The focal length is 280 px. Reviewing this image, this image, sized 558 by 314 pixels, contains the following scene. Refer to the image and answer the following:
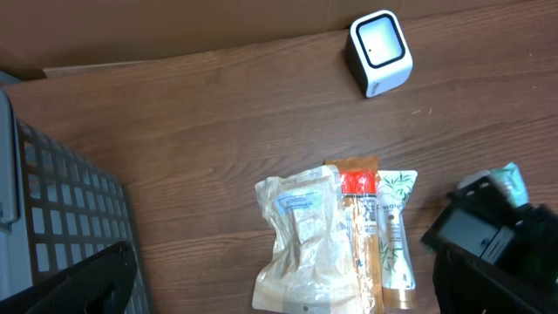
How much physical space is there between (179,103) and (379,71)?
0.387m

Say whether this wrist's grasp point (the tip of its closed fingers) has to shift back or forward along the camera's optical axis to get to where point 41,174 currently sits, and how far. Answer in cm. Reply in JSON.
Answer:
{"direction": "forward", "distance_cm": 21.3}

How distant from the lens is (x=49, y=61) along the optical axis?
2.058 ft

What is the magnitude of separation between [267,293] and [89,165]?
12.92 inches

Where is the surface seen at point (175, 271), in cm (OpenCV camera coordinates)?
(-17.9, 19.4, 48.2)

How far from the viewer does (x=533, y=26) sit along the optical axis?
1.858 ft

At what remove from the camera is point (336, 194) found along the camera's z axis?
1.519ft

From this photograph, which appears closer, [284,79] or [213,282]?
[213,282]

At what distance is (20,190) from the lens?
260 millimetres

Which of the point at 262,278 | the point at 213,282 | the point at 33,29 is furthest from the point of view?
the point at 33,29

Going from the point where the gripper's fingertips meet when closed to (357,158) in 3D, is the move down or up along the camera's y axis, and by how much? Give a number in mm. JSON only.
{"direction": "up", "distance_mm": 33}

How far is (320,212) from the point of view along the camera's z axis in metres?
0.450

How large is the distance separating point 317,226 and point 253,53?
0.375m

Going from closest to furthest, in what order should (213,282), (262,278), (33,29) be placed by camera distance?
(262,278)
(213,282)
(33,29)

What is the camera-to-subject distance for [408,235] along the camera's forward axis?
1.555ft

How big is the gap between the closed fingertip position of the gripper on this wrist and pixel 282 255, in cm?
38.6

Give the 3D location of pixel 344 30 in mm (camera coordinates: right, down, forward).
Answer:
(136, -267, 592)

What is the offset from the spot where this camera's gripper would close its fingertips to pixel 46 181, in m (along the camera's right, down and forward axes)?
(-0.260, -0.007, 0.218)

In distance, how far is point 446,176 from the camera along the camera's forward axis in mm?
496

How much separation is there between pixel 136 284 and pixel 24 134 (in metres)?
0.266

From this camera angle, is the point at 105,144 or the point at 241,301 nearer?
the point at 241,301

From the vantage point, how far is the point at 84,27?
0.541m

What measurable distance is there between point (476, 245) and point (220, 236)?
37.2cm

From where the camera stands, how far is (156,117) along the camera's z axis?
1.852 feet

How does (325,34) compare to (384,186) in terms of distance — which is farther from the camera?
(325,34)

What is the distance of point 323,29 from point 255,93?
0.659 ft

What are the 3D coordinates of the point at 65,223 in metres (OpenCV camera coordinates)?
(-0.245, 0.075, 0.320)
